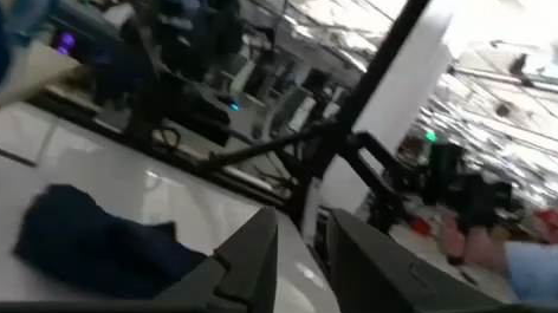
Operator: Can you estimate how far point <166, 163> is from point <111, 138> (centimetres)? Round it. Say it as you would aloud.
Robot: Nine centimetres.
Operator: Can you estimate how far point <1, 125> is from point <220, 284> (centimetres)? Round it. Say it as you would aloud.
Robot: Forty-seven centimetres.
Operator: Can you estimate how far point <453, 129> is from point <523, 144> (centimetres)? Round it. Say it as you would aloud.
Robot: Seventy centimetres.
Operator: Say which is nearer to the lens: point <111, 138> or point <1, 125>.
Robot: Point <1, 125>.
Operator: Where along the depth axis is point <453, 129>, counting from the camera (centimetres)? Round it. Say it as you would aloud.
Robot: Four hundred sixteen centimetres.
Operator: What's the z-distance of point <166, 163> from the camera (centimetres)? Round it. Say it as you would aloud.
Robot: Fifty-nine centimetres.
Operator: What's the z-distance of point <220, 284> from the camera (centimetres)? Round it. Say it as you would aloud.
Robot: Six centimetres.
